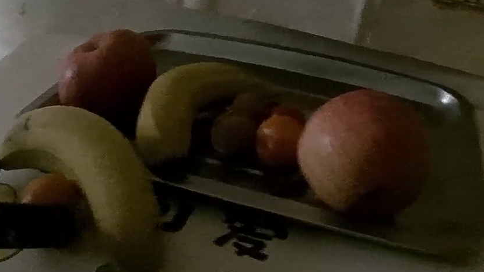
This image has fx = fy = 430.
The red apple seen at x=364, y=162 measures 6.3 cm across.
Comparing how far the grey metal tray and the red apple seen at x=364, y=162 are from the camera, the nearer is the red apple.
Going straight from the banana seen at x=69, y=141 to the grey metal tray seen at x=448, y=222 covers 20.1 cm.
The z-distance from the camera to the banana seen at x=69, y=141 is 19.8 cm.
